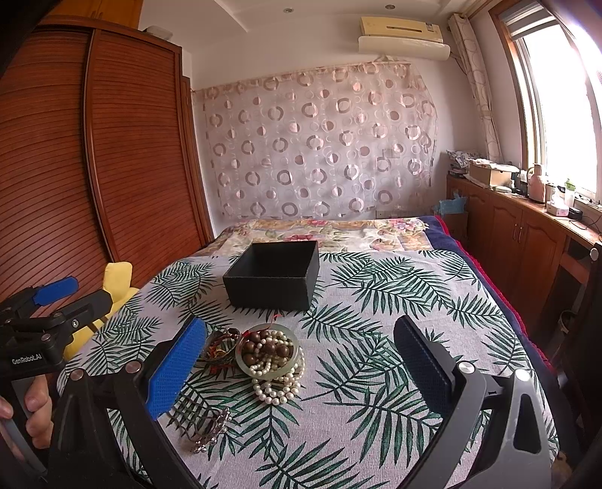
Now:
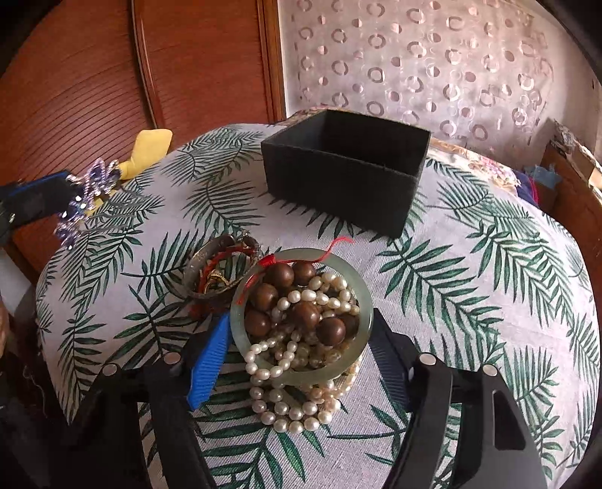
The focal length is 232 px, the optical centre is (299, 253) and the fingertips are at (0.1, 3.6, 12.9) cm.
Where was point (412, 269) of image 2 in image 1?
[319, 321]
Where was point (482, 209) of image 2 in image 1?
[364, 273]
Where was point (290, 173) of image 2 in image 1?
[242, 292]
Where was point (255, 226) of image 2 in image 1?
[230, 324]
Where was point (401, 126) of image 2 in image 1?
[300, 243]
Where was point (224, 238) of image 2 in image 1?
[216, 333]
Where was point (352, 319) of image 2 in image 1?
[290, 347]
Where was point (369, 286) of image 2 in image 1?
[297, 336]
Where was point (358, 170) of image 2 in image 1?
[276, 282]
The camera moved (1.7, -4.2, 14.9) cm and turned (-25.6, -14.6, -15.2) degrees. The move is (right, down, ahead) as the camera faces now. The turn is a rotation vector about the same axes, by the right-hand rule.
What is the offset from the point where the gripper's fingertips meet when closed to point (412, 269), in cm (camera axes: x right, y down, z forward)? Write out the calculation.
In image 1: (319, 321)
Lens distortion: small
Without the rotation = (319, 321) rotated by (25.6, 14.6, 15.2) degrees = (374, 228)
Shift in y = 228 - 269 = -41 px
Pixels from centre = 228 - 253 = -25 px
Depth = (focal length · move down - pixels from centre · move ahead) / shift = (232 · (-4.2) - (-25) · 14.9) / (-41) = (-974.4 - (-372.5)) / (-41) = -601.9 / (-41) = 14.7 cm
Right of the camera ≈ 7.8 cm
Down from the camera ≈ 1.1 cm
From the fingertips = (right, down, depth) - fingertips = (7.8, 1.1, 14.7) - (0.1, 3.6, 12.9) = (7.7, -2.5, 1.8) cm
Would the fingertips close on that exact spot? no
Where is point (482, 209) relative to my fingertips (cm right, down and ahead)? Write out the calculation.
In image 1: (364, 273)
Lens distortion: too large to triangulate
Depth ≈ 19.3 cm
Right of the camera ≈ 20.1 cm
Down from the camera ≈ -4.9 cm
From the fingertips = (right, down, depth) - fingertips = (20.1, -4.9, 19.3) - (0.1, 3.6, 12.9) = (20.0, -8.5, 6.4) cm
Would the fingertips close on that exact spot? no
